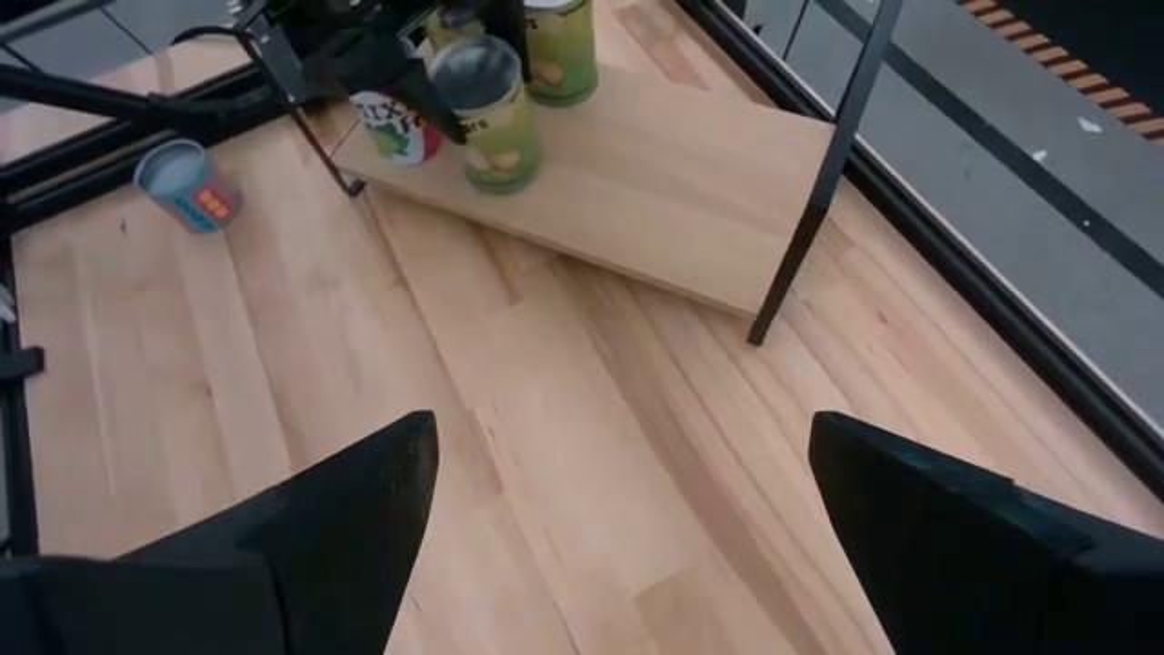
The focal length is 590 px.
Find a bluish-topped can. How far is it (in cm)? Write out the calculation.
Pixel: (179, 181)
Edge pixels: (166, 210), (212, 163)
Size in pixels = sqrt((212 - 166)^2 + (210 - 163)^2) = 66 px
Physical size ≈ 5.8 cm
Depth = focal length * physical size / size in pixels = 590 * 5.8 / 66 = 51.8 cm
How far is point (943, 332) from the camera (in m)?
0.46
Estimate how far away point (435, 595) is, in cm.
41.0
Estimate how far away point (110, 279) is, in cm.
55.4
